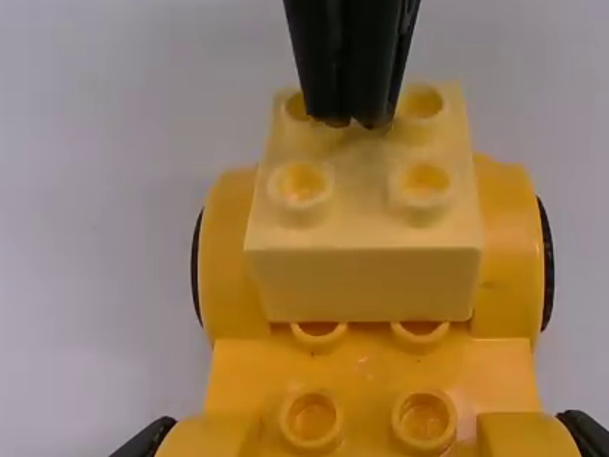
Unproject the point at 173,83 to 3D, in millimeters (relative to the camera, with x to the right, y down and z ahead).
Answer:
(-37, -41, 168)

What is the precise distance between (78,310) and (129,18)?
0.10 m

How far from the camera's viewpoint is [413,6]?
7.9cm

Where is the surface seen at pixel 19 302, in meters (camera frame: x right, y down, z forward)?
(-0.061, 0.016, 0.130)

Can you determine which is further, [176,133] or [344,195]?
[176,133]

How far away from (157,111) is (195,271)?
0.08 metres

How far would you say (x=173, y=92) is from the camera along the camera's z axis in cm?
16.6

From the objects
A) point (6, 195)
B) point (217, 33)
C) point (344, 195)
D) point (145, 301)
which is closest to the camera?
point (344, 195)

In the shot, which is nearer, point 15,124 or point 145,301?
point 145,301

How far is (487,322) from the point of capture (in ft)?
0.29

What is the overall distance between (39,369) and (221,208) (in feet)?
0.18

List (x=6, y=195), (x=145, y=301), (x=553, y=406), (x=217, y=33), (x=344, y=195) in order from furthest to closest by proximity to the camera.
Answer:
(x=217, y=33) > (x=6, y=195) > (x=145, y=301) > (x=553, y=406) > (x=344, y=195)

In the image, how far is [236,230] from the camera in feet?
0.31

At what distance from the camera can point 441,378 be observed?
0.09 metres

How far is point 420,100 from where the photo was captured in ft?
0.29

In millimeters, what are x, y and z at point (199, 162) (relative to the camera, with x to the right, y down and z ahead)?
(-26, -16, 148)

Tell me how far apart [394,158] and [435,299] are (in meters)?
0.02

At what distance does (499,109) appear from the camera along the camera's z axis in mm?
147

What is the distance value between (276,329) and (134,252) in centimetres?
5.2

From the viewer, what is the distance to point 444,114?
0.275 feet

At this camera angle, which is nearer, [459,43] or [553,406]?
[553,406]

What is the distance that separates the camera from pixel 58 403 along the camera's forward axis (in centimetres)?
11.5

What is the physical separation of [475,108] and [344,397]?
0.09m
